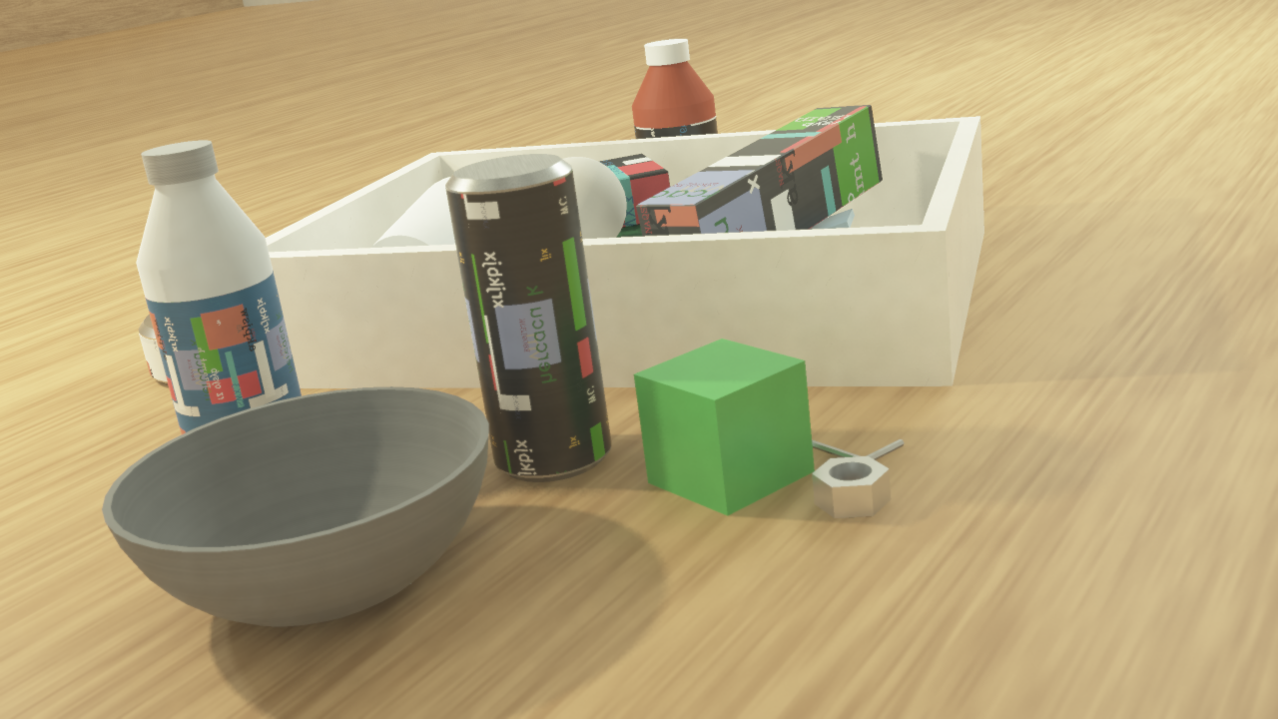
<question>I'm trying to tell which is farther from the camera, the spot at pixel (122, 372) or the bottle seen at (210, 293).</question>
<answer>the spot at pixel (122, 372)</answer>
<question>depth from camera for the nut seen at (852, 486)
(Unit: inches)</question>
<answer>approx. 19.5 inches</answer>
<question>I'd like the distance from the camera to the bowl seen at (301, 493). (Unit: inches)</question>
<answer>approx. 21.4 inches</answer>
<question>What's the z-distance of the spot at pixel (603, 336) from the camera? (Unit: inches)</question>
<answer>approx. 25.8 inches</answer>
<question>Measure how far the cube seen at (725, 424) and the bowl seen at (301, 493) are from each other. (Unit: inches)</question>
<answer>approx. 7.1 inches</answer>
<question>Estimate how far from the lens the spot at pixel (908, 117) is. (Unit: inches)</question>
<answer>approx. 48.4 inches</answer>
<question>What's the camera's distance to the cube seen at (725, 424)? (Unit: inches)</question>
<answer>approx. 19.9 inches</answer>
<question>Which object, the spot at pixel (898, 132) or the spot at pixel (370, 520), has more distance to the camera?</question>
<answer>the spot at pixel (898, 132)</answer>
